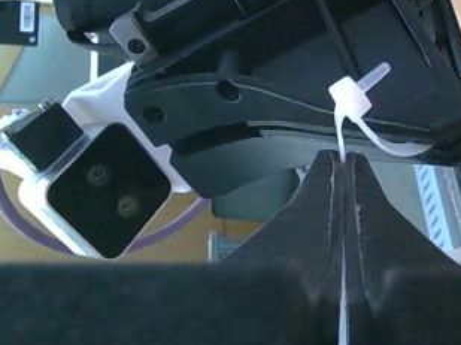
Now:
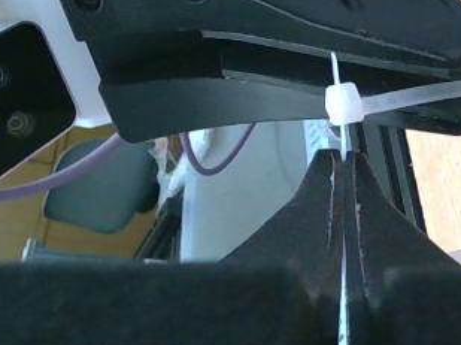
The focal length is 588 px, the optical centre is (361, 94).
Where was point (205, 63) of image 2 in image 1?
moved
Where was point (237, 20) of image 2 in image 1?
moved
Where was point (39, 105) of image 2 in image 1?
moved
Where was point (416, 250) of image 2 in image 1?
on the gripper
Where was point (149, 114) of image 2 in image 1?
moved
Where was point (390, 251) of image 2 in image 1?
on the gripper
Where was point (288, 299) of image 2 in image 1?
on the gripper
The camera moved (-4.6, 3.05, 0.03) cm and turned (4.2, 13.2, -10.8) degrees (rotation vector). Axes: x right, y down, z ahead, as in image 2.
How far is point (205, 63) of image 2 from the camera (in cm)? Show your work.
Same point in image 1: it moved, so can't triangulate
Depth ~ 17.2 cm
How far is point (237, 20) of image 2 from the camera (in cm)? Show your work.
Same point in image 1: it moved, so can't triangulate
Depth ~ 15.1 cm
